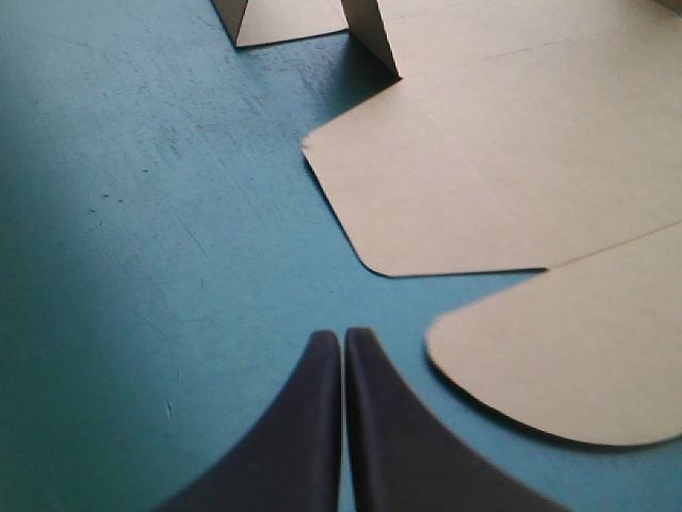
Of the two, the point at (207, 53) and the point at (101, 345), the farther is the point at (207, 53).
From where the picture was taken, the point at (502, 33) is about 47.7 cm away.
From where the picture was taken, the point at (440, 428) is about 7.8 cm away.
Of the point at (540, 339) and the point at (504, 98), the lower depth value goes to the point at (540, 339).
The z-distance from the camera to the point at (93, 326) is 26.9 cm.
